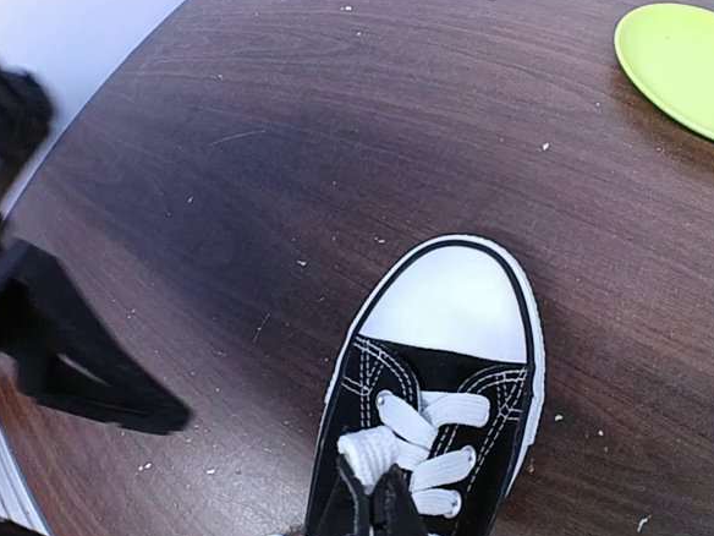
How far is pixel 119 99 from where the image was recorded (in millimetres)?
433

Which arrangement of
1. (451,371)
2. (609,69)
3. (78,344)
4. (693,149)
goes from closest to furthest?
(78,344)
(451,371)
(693,149)
(609,69)

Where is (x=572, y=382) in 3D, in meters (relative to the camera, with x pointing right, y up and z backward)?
(0.097, -0.052, -0.166)

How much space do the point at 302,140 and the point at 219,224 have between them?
8.3cm

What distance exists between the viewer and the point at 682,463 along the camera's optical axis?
0.131 meters

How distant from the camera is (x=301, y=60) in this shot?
33.0 cm

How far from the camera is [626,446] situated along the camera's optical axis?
145 mm

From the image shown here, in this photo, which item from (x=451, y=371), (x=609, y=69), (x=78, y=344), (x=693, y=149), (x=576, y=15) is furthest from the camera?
(x=576, y=15)

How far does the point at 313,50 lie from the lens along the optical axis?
1.087 ft

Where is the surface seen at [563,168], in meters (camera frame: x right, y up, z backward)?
(0.117, 0.056, -0.211)

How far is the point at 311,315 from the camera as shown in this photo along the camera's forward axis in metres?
0.224

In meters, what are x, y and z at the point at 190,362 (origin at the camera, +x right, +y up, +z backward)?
(-0.102, -0.058, -0.236)

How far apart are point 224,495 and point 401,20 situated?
14.72 inches

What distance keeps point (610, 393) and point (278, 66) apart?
0.351 meters

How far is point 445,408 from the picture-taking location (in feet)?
0.444

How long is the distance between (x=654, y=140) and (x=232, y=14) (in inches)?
18.53

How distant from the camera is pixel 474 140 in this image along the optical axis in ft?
0.778

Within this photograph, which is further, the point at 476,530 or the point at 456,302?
the point at 456,302

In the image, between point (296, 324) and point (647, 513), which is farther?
point (296, 324)

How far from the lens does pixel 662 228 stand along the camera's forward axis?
0.581 feet

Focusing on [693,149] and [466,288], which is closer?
[466,288]

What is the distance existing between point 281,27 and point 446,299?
0.351m

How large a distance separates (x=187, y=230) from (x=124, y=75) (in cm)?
36.3
